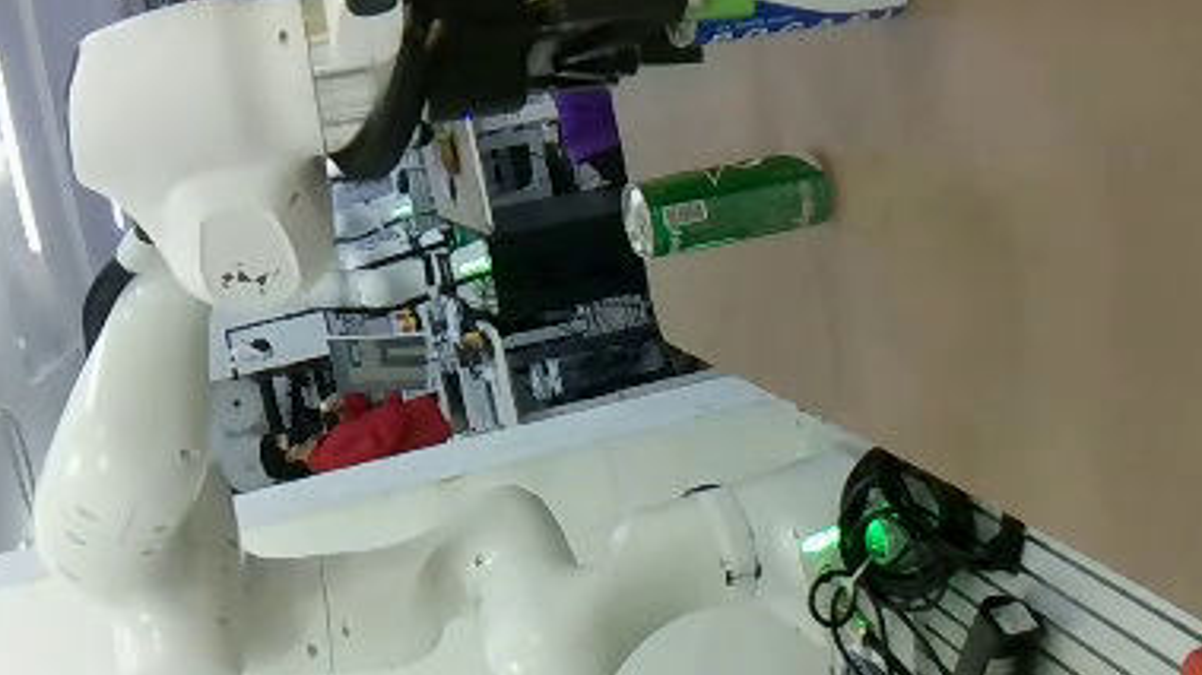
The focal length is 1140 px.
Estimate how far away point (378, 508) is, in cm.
204.0
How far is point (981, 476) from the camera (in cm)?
62.9
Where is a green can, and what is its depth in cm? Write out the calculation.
Location: (699, 210)
Endpoints: (720, 165), (735, 243)
Span in pixels = √((735 − 720)² + (243 − 165)²) = 79 px
Real span ≈ 5.2 cm
Distance = focal length × real span ÷ span in pixels = 1140 × 5.2 ÷ 79 = 75.0 cm
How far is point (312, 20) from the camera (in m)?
0.522
